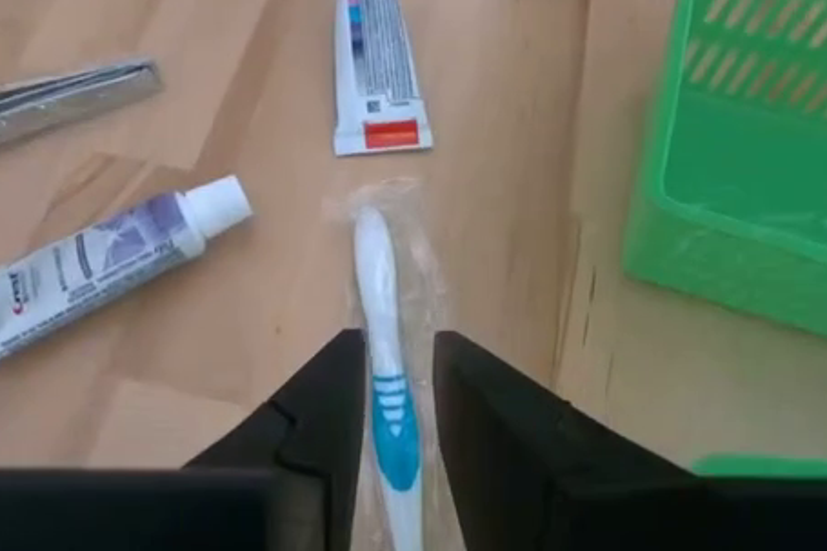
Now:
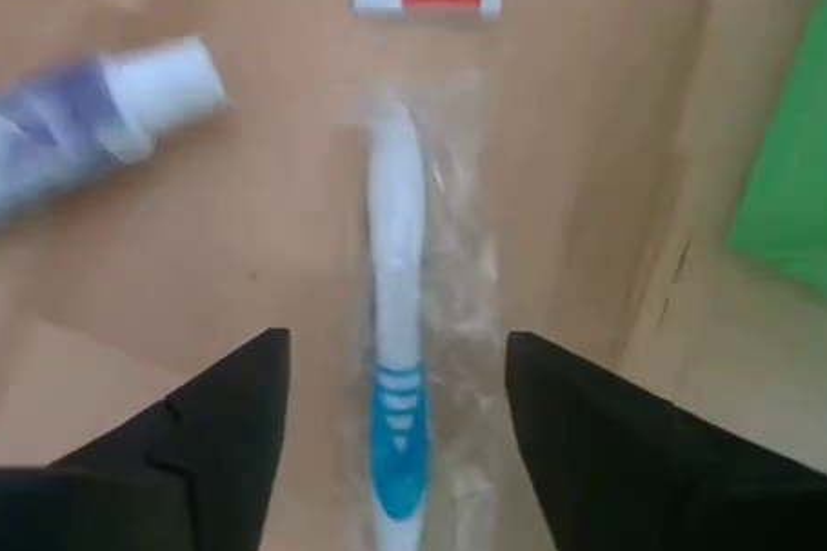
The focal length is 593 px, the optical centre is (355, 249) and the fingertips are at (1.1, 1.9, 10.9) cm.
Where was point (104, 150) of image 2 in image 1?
[175, 247]
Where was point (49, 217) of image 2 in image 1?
[133, 300]
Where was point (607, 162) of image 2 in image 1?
[523, 227]
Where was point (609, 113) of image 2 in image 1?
[518, 196]
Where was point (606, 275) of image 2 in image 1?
[537, 303]
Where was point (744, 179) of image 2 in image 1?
[625, 227]
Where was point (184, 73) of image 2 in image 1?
[225, 195]
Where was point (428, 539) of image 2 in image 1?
[425, 508]
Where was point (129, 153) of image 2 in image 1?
[191, 249]
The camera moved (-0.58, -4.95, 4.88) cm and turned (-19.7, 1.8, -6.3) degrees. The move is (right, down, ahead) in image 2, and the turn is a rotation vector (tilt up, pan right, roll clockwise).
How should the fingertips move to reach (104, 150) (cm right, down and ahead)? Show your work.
Same point in image 1: (175, 247)
Lens distortion: small
Corrected for the turn = (175, 247) rotated by (19.7, -1.8, 6.3) degrees = (154, 10)
Shift in y = 10 - 150 = -140 px
Pixels from centre = 10 - 249 = -239 px
Depth = (focal length × move down - pixels from centre × move ahead) / shift = (593 × (-4.95) - (-239) × 4.88) / (-140) = (-2935.35 - (-1166.32)) / (-140) = -1769.03 / (-140) = 12.6 cm
Right of the camera = (x - centre x) × depth / focal length = (104 - 355) × 12.6 / 593 = -5.3 cm
Down from the camera = (y - centre y) × depth / focal length = (150 - 249) × 12.6 / 593 = -2.1 cm
From the fingertips = (right, down, depth) - fingertips = (-5.3, -2.1, 12.6) - (1.1, 1.9, 10.9) = (-6.4, -4.0, 1.7) cm
Between the fingers? no
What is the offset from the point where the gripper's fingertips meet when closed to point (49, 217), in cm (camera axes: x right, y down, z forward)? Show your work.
Same point in image 1: (133, 300)
Lens distortion: small
Corrected for the turn = (133, 300) rotated by (19.7, -1.8, 6.3) degrees = (110, 65)
Shift in y = 65 - 217 = -152 px
Pixels from centre = 65 - 249 = -184 px
Depth = (focal length × move down - pixels from centre × move ahead) / shift = (593 × (-4.95) - (-184) × 4.88) / (-152) = (-2935.35 - (-897.92)) / (-152) = -2037.43 / (-152) = 13.4 cm
Right of the camera = (x - centre x) × depth / focal length = (49 - 355) × 13.4 / 593 = -6.9 cm
Down from the camera = (y - centre y) × depth / focal length = (217 - 249) × 13.4 / 593 = -0.7 cm
From the fingertips = (right, down, depth) - fingertips = (-6.9, -0.7, 13.4) - (1.1, 1.9, 10.9) = (-8.0, -2.6, 2.5) cm
Between the fingers? no
